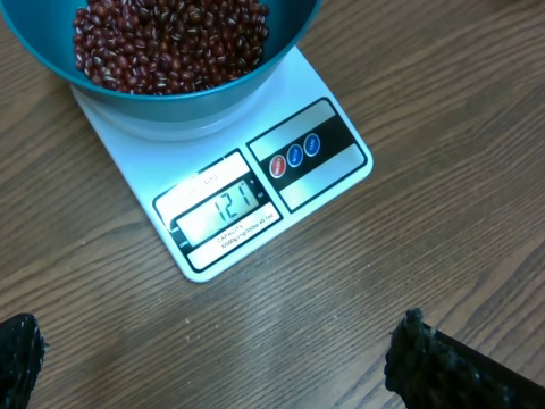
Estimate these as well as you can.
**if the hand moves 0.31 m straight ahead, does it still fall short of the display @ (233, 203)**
no

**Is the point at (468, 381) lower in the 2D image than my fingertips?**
yes

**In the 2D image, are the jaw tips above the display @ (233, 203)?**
no

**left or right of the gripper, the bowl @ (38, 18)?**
left

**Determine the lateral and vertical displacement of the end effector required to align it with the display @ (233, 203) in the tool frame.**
right: 0.007 m; down: 0.032 m

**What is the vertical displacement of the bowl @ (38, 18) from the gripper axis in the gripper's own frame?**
up: 0.076 m

